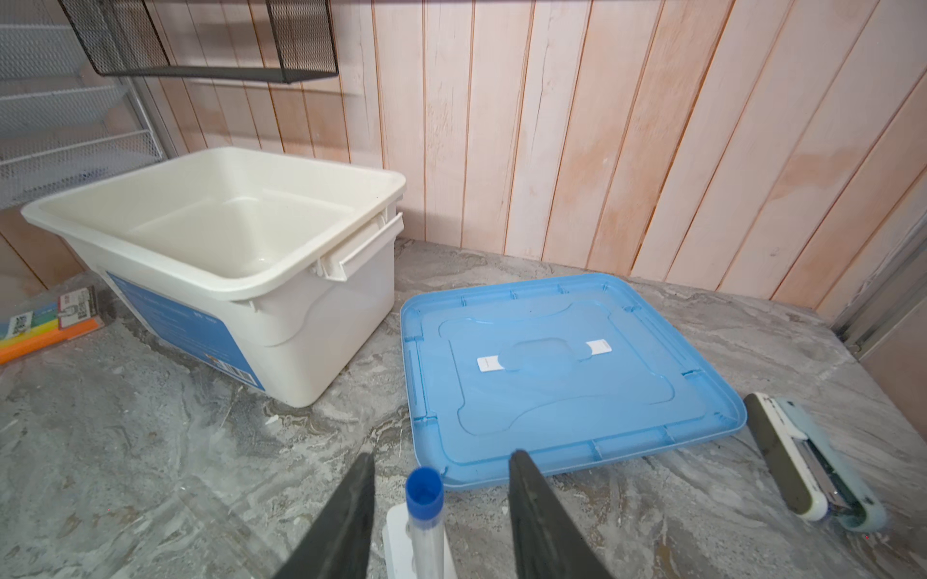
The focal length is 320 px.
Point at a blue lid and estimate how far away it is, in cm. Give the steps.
Pixel: (552, 366)
Endpoints: (408, 397), (698, 353)
Size in pixels = sqrt((698 - 408)^2 + (397 - 353)^2) = 293 px
True size ≈ 34.0 cm
Distance = focal length * true size / size in pixels = 320 * 34.0 / 293 = 37.1 cm
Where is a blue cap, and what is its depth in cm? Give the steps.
Pixel: (423, 483)
Endpoints: (406, 494), (443, 492)
Size in pixels = sqrt((443 - 406)^2 + (494 - 492)^2) = 37 px
True size ≈ 1.5 cm
Distance = focal length * true size / size in pixels = 320 * 1.5 / 37 = 13.0 cm
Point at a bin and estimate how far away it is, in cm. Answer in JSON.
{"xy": [239, 244], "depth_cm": 52.1}
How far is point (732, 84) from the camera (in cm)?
37.3
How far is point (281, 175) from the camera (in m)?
0.45
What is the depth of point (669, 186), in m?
0.44
